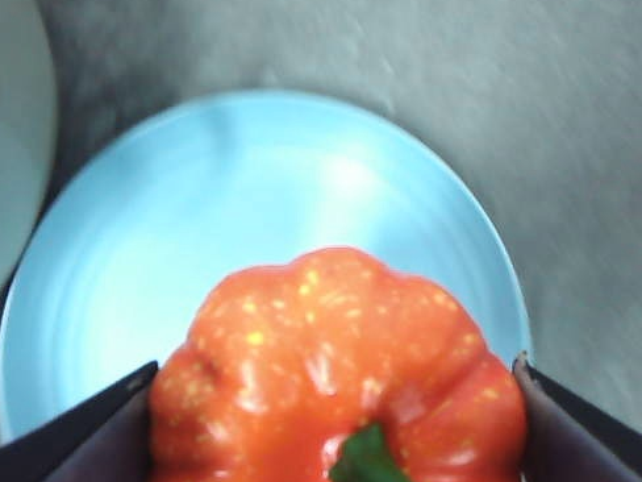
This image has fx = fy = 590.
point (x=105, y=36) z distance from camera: 282 mm
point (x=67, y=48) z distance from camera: 281 mm
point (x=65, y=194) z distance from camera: 240 mm
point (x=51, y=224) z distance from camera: 241 mm
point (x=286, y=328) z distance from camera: 105 mm
